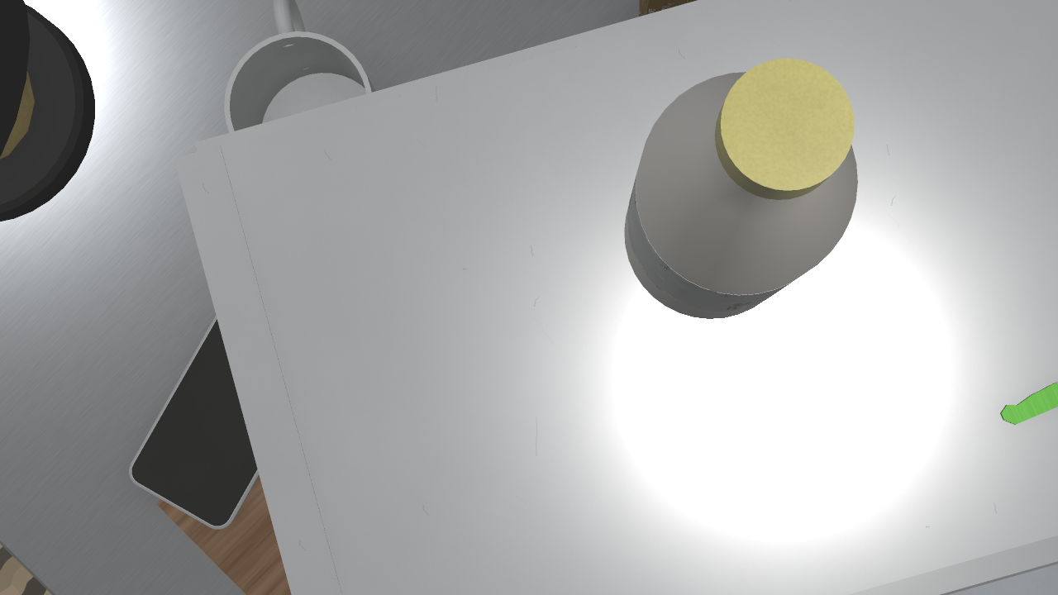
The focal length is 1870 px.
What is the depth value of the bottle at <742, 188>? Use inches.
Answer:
17.1
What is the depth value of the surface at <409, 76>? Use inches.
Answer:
44.7
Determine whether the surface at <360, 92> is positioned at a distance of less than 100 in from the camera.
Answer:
yes
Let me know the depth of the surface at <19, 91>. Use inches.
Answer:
40.1
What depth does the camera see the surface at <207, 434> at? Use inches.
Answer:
43.8
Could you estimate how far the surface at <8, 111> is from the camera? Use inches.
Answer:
39.8
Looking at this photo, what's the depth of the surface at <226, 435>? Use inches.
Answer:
43.8
